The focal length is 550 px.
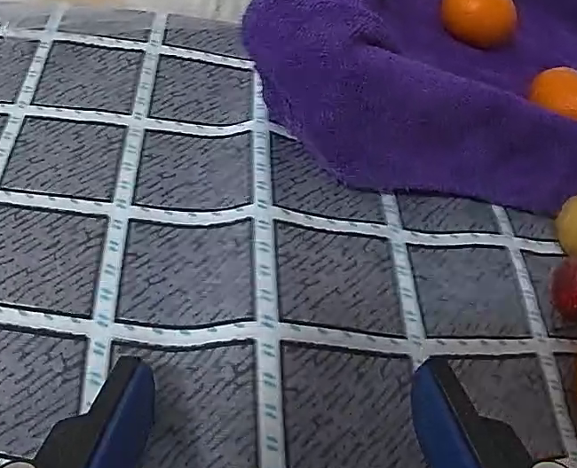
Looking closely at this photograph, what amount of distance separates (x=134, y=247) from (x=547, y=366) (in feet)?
0.407

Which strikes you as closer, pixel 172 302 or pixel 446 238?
pixel 172 302

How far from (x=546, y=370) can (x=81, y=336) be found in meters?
0.129

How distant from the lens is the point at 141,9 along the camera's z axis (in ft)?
0.735

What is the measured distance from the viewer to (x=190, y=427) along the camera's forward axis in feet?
0.381

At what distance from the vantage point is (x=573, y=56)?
0.285 m

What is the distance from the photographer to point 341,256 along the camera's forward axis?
0.512 ft

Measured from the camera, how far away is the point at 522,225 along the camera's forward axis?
0.181 metres

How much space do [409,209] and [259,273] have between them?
60 mm

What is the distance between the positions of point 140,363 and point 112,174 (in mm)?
73

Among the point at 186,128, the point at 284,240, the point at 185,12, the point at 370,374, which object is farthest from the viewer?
the point at 185,12

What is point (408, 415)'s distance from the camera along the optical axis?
0.422 feet

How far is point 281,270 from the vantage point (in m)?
0.147

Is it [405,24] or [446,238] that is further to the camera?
[405,24]

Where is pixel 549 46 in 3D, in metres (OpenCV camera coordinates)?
(0.155, -0.111, 0.285)

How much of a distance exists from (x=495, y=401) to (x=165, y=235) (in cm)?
10.2

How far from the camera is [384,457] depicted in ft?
0.392

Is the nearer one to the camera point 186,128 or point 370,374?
point 370,374

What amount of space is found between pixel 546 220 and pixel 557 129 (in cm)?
3.7

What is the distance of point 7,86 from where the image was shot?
0.568 ft

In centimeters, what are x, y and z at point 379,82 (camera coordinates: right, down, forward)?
(2.7, -4.4, 15.5)

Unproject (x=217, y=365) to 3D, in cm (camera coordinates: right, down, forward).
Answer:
(-1.7, 3.1, 12.7)

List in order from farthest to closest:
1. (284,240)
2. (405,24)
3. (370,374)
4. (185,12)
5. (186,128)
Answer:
(405,24), (185,12), (186,128), (284,240), (370,374)
